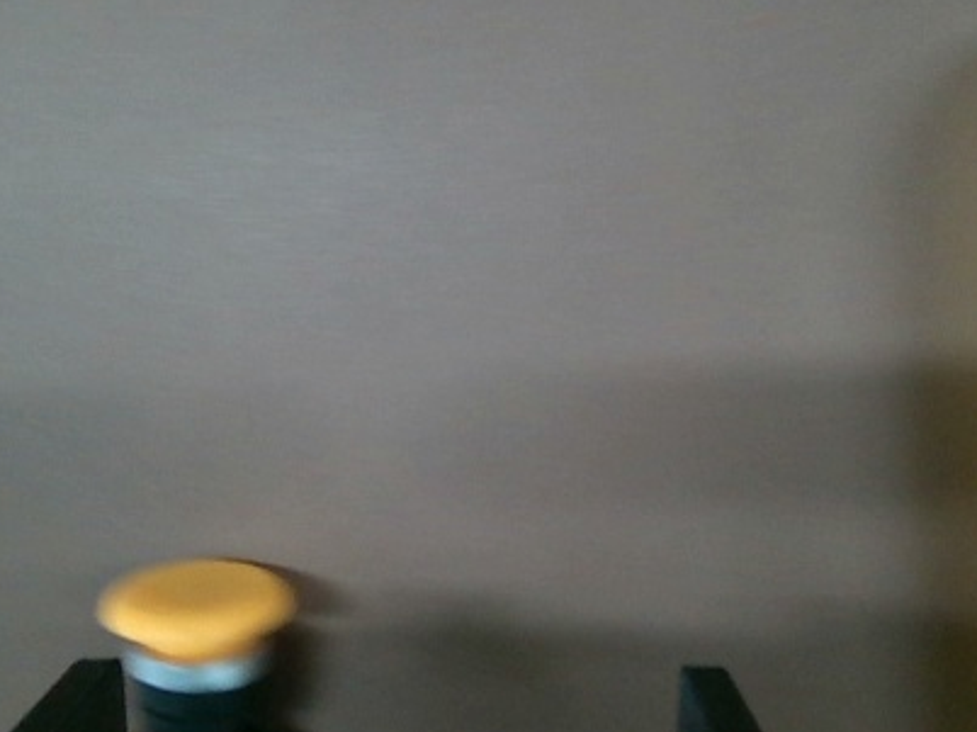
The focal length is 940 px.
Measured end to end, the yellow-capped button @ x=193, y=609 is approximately 4.2 centimetres.
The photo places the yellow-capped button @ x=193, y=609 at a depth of 20.4 centimetres.
